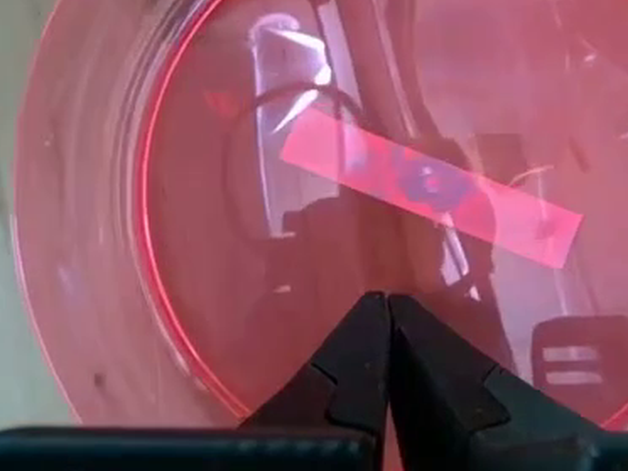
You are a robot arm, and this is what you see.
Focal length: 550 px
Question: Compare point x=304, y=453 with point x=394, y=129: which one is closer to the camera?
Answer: Point x=304, y=453.

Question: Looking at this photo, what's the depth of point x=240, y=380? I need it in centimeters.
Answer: 10.8 centimetres.

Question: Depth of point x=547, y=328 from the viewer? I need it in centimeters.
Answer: 10.8 centimetres.

